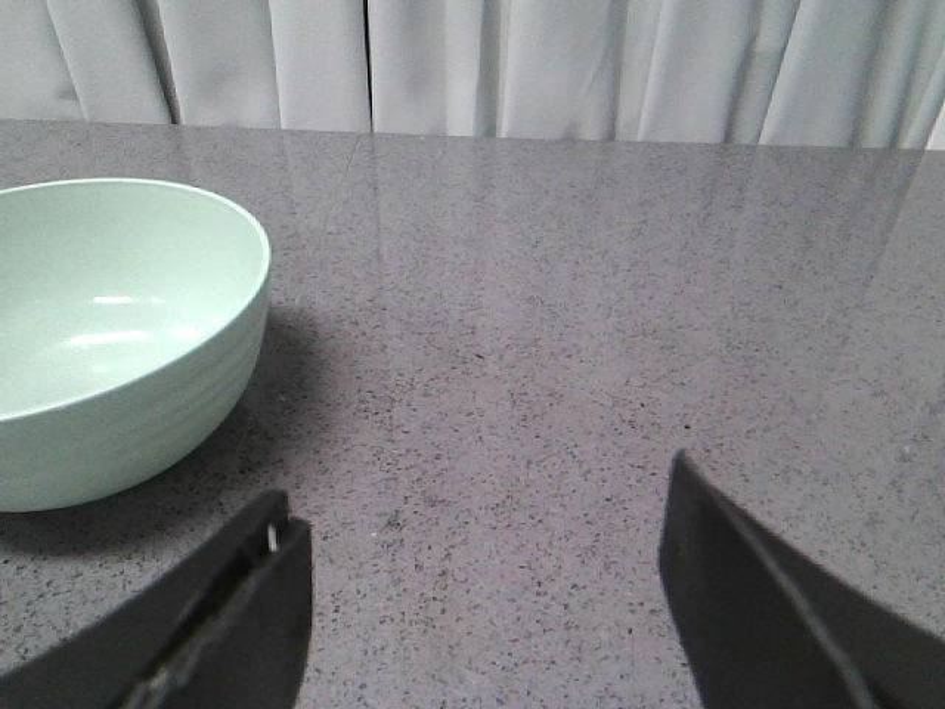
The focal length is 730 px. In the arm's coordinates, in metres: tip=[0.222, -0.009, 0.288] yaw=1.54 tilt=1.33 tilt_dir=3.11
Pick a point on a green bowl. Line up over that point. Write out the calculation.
Green bowl: pixel (111, 333)
Going straight down, the gripper lands: below the picture
Gap right in the picture ≈ -0.210 m
Gap up in the picture ≈ 0.269 m
Picture right, in the arm's axes = (cos(yaw), sin(yaw)) = (cos(1.54), sin(1.54)) = (0.031, 1.000)
Picture up, in the arm's axes = (-sin(yaw), cos(yaw)) = (-1.000, 0.031)
Move = gap right × picture right + gap up × picture up = -0.210 × (0.031, 1.000) + 0.269 × (-1.000, 0.031) = (-0.276, -0.202) m
Target = tip + move = (0.222, -0.009) + (-0.276, -0.202) = (-0.054, -0.211) m
Length of the move = √((-0.276)² + (-0.202)²) = 0.342 m
Lined up before the move (within 0.02 m)? 0.342 ≥ 0.02, so no
